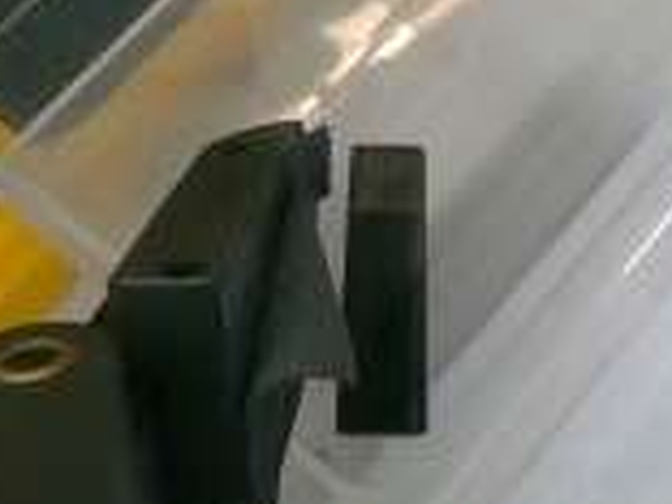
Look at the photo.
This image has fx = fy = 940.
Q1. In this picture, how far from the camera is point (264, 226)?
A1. 10.0 centimeters.

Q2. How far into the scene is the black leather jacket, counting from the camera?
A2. I can't find the black leather jacket in this picture.

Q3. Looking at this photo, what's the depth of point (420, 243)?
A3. 18.5 centimeters.

